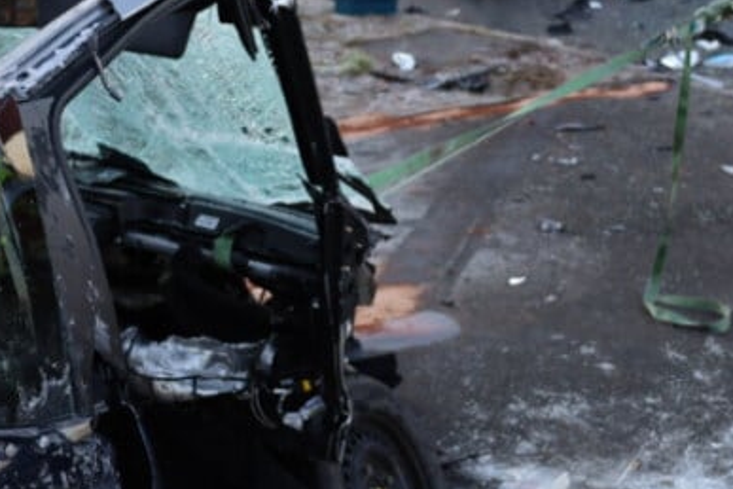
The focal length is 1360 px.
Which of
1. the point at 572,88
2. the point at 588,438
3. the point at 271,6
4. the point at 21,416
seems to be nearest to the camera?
the point at 21,416

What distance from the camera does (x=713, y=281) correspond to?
5.46 metres

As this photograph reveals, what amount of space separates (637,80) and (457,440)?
4906 mm

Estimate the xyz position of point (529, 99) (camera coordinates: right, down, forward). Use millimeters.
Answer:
(1001, -890, 8297)

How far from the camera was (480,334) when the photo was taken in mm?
4985

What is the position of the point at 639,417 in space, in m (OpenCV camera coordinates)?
(0.88, 0.55, 4.39)

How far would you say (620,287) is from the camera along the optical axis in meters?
5.41

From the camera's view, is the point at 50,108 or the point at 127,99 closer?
the point at 50,108

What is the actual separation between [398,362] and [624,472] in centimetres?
99

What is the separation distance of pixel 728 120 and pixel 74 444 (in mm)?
6252

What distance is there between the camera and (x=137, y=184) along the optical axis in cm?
332

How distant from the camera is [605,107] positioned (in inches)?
316

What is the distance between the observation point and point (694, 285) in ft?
17.8

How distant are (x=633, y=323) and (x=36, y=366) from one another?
335cm

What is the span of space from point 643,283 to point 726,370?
80cm

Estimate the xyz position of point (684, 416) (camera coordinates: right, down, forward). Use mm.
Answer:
(1024, 549, 4392)

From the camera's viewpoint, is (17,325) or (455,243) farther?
(455,243)

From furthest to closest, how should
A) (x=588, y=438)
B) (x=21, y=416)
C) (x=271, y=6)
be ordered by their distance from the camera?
(x=588, y=438) → (x=271, y=6) → (x=21, y=416)

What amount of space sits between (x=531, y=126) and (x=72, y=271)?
5.71 meters

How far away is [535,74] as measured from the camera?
892 cm

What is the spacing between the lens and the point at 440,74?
8.95 meters

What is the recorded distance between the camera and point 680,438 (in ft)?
13.9

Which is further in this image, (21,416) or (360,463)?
(360,463)
